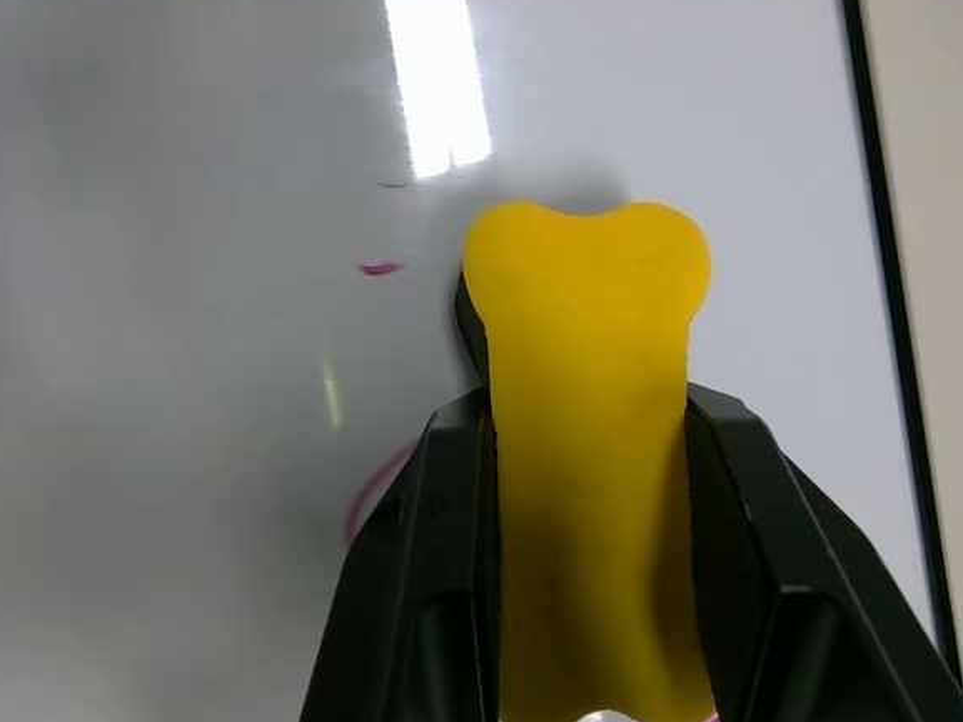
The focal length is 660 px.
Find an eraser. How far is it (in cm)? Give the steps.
Pixel: (588, 452)
Edge pixels: (586, 215), (590, 712)
Size in pixels = √((590 − 586)² + (712 − 215)²) = 497 px
Physical size ≈ 6.4 cm
Distance = focal length × physical size ÷ size in pixels = 660 × 6.4 ÷ 497 = 8.5 cm
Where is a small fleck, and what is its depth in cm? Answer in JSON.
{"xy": [378, 269], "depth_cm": 10.6}
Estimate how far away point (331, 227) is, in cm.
10.4
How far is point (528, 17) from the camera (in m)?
0.105
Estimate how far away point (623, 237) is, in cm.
8.8
